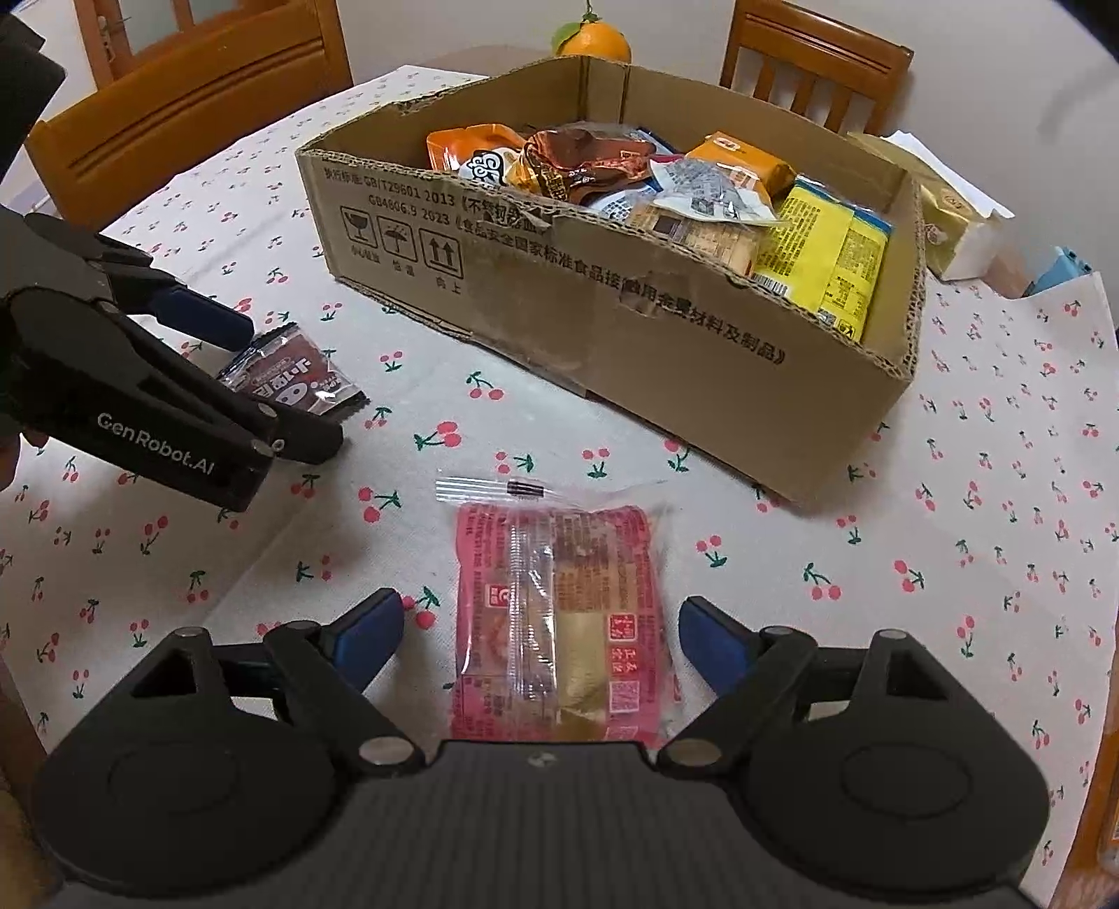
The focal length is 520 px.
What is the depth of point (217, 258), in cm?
25.8
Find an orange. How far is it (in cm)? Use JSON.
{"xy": [593, 42], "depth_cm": 36.7}
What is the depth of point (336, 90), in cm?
45.8
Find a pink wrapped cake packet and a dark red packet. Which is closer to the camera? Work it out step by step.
Pink wrapped cake packet: pixel (559, 621), depth ≈ 13.0 cm
Dark red packet: pixel (294, 377), depth ≈ 20.1 cm
Compare the depths: 13.0 < 20.1
Closer: pink wrapped cake packet
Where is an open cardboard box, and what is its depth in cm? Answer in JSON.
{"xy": [629, 315], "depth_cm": 15.7}
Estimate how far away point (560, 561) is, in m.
0.138
